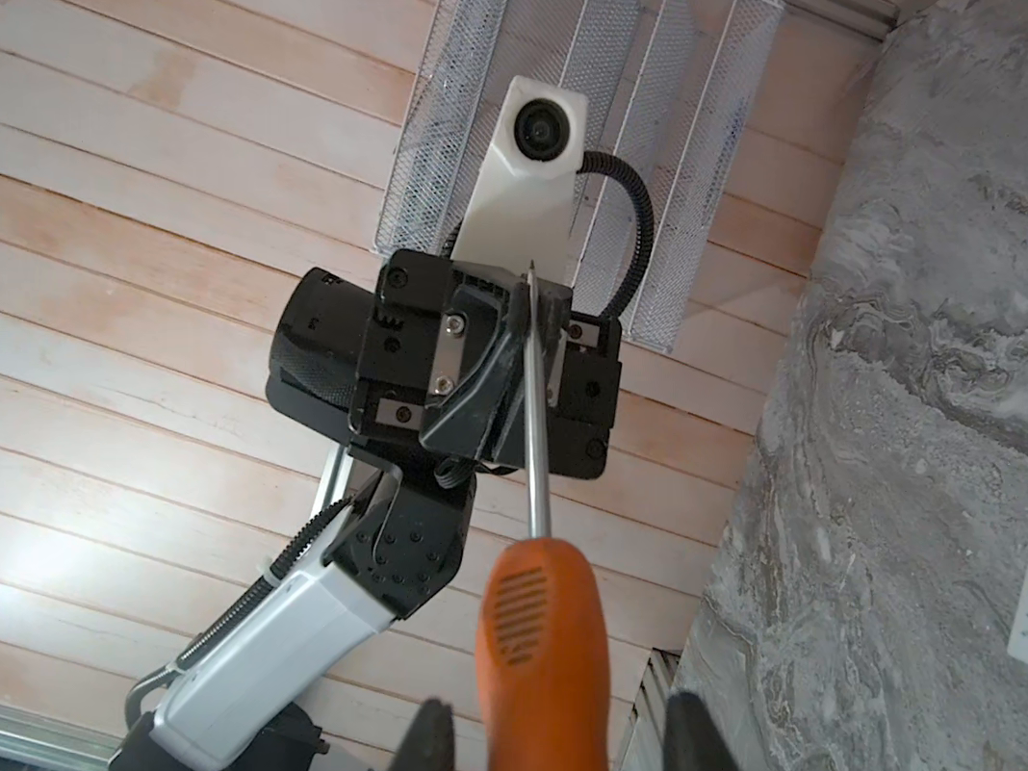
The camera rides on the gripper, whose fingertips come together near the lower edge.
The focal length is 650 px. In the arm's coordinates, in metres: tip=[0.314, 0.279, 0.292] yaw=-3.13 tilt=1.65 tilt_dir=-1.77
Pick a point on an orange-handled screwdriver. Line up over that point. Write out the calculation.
Orange-handled screwdriver: at (548, 699)
Going straight down, the gripper lands at: (542, 734)
Gap right in the image ≈ 0.009 m
Gap up in the image ≈ -0.004 m
Image right, in the arm's axes = (cos(yaw), sin(yaw)) = (cos(-3.13), sin(-3.13)) = (-1.000, -0.012)
Image up, in the arm's axes = (-sin(yaw), cos(yaw)) = (0.012, -1.000)
Move = gap right × image right + gap up × image up = 0.009 × (-1.000, -0.012) + (-0.004) × (0.012, -1.000) = (-0.009, 0.004) m
Goal = tip + move = (0.314, 0.279) + (-0.009, 0.004) = (0.305, 0.283) m
Length of the move = √((-0.009)² + 0.004²) = 0.010 m
Already lined up (within 0.02 m)? 0.010 < 0.02, so yes
